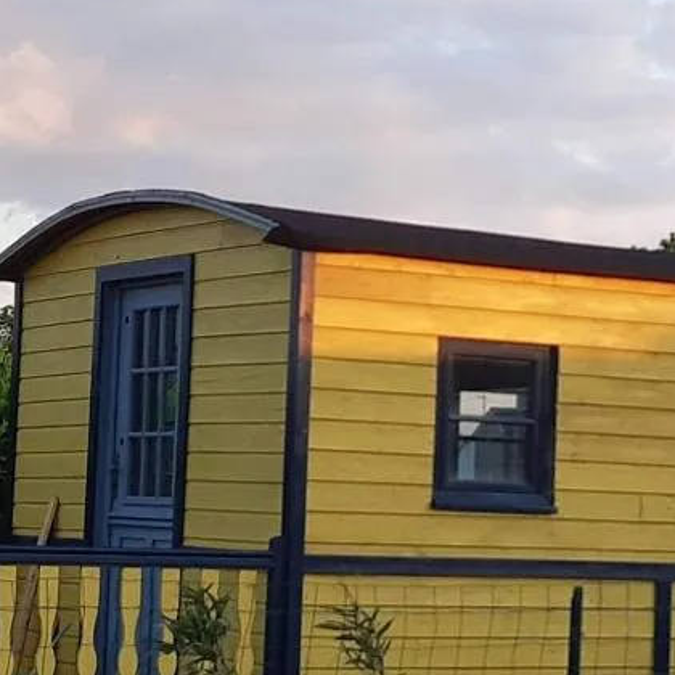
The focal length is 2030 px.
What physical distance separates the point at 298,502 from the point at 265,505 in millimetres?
278

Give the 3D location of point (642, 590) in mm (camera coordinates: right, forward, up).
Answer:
(1494, 9919, -1242)

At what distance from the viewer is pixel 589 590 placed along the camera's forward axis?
32.0 feet

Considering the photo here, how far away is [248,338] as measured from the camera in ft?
31.7

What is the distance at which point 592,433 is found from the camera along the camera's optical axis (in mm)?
10059

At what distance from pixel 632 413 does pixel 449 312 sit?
1.19 metres

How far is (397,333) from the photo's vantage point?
9.53 m

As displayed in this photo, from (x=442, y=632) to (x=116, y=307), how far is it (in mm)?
2782

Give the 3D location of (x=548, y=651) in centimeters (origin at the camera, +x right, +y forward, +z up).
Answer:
(101, 966, -150)

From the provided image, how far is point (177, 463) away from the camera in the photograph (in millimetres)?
10135

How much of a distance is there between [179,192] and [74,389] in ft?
5.29

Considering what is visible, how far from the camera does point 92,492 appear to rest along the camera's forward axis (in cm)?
1092

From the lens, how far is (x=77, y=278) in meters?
11.3

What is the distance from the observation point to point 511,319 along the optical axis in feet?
32.3

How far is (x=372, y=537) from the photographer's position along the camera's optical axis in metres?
9.42

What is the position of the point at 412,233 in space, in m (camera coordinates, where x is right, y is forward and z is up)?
(0.34, 9.37, 0.48)

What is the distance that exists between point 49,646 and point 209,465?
1.69m

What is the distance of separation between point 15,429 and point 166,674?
365cm
